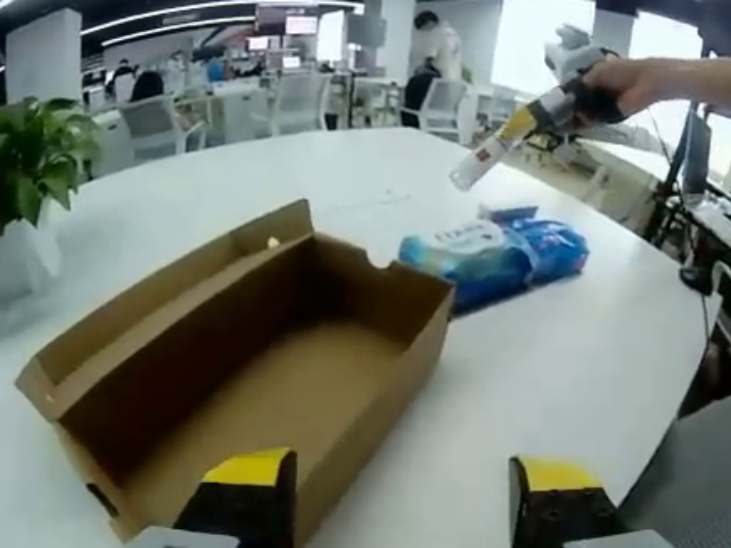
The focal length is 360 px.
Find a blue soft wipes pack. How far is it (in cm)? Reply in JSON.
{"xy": [491, 261], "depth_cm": 39.9}
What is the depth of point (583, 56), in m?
0.308
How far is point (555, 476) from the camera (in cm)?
8.8
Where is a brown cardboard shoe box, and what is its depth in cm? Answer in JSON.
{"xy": [271, 338], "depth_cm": 33.8}
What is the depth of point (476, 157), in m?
0.410
